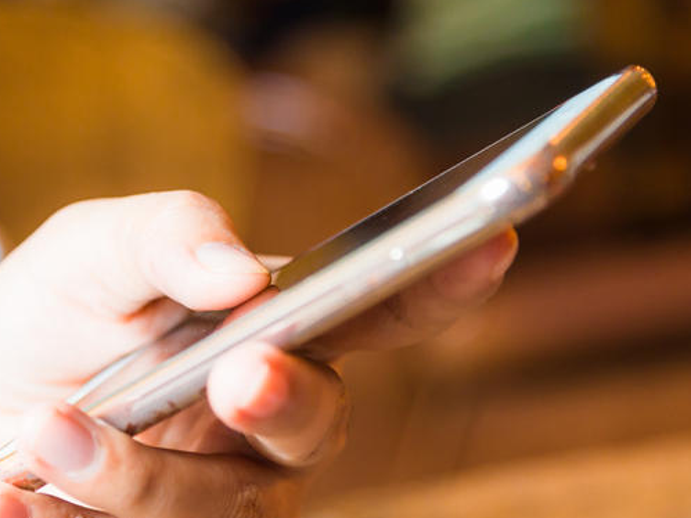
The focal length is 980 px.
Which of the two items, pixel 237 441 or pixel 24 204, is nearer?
pixel 237 441

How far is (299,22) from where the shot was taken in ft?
6.82

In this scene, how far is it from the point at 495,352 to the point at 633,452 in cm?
27

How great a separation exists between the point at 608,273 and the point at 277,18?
1533 mm

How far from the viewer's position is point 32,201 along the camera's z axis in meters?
0.61

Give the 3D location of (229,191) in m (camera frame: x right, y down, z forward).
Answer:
(-0.08, -0.05, 0.70)

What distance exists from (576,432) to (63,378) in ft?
1.82

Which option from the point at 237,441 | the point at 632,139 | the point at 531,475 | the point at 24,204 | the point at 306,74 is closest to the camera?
the point at 237,441

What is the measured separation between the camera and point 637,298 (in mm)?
655

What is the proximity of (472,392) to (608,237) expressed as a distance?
0.41m

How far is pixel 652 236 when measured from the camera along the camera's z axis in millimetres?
1166

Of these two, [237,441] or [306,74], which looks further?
[306,74]

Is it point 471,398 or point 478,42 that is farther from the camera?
point 478,42

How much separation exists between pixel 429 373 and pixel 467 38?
835 millimetres

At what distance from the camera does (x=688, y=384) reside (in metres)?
0.71

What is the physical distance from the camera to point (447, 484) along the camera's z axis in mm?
329

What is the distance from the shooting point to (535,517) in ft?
1.04

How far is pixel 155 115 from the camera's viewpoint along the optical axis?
0.69 metres

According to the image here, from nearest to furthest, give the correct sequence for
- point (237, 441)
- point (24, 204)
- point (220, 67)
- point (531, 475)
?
point (237, 441)
point (531, 475)
point (24, 204)
point (220, 67)

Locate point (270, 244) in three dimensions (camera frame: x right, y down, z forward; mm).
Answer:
(-54, -10, 703)

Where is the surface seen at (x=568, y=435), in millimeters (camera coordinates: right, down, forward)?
(152, 122, 699)

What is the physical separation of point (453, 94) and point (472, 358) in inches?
31.3

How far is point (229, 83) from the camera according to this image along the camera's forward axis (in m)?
0.79
